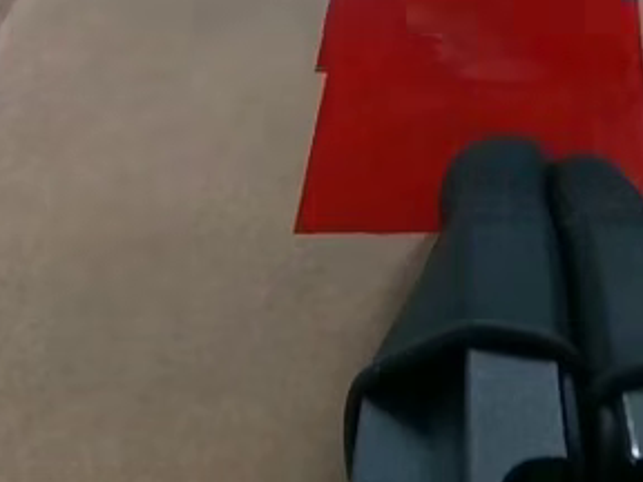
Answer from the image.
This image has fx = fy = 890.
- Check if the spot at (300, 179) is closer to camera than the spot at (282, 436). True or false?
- False.
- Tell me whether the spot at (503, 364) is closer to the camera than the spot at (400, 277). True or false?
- True.
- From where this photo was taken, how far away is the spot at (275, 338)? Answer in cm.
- It's 10.2 cm away.
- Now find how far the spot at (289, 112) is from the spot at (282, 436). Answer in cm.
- Straight line: 4.6 cm.
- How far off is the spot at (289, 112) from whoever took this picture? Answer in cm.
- Estimated at 12.2 cm.
